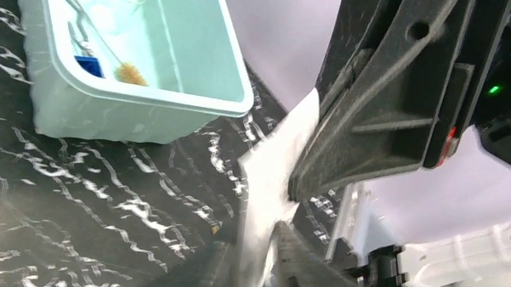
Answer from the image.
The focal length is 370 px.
Would the centre of the photo get closer to the teal bin at 144,112 if the teal bin at 144,112 were nudged slightly rightward?
yes
With y growing downward, would a filter keeping objects whose y is greater than the y of the brown brush at 130,73 keep the packet at 272,184?
yes
With image x growing to the right, if the target is the brown brush at 130,73 and the gripper is at the packet at 272,184, is the error (target x minus gripper x) negative or positive?
negative
Which side of the packet at 272,184 would I tap, left or right as seen in the image, to move it farther from the brown brush at 130,73?
left
For a time-of-flight sensor at the lens, would the brown brush at 130,73 or the packet at 272,184 return its echo earlier? Answer the brown brush at 130,73 or the packet at 272,184.
the packet
